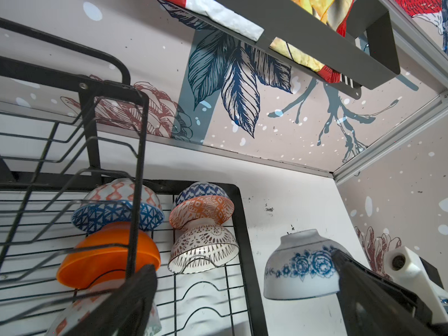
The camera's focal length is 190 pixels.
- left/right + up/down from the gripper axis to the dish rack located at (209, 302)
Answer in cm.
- Left by 6.4 centimetres / down by 27.0 centimetres.
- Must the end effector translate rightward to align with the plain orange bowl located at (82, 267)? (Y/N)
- N.
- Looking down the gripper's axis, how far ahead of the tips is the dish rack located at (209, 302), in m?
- 0.136 metres.
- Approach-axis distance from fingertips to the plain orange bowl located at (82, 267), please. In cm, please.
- 10.6 centimetres.
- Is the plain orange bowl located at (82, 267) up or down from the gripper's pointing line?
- Down.
